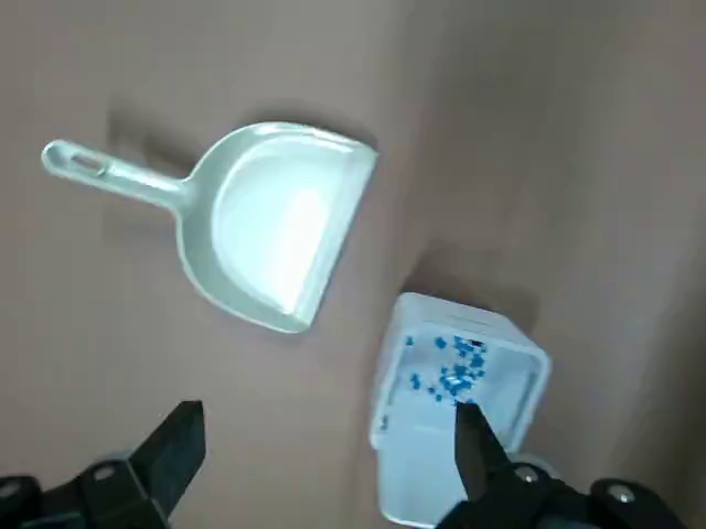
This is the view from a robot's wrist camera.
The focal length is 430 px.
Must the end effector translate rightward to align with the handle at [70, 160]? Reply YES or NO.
NO.
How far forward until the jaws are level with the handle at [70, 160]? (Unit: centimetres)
26.9
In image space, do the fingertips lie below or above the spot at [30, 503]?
Above.
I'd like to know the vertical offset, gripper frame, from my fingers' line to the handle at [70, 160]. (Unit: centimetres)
up 12.4
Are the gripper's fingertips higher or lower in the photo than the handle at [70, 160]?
Lower.
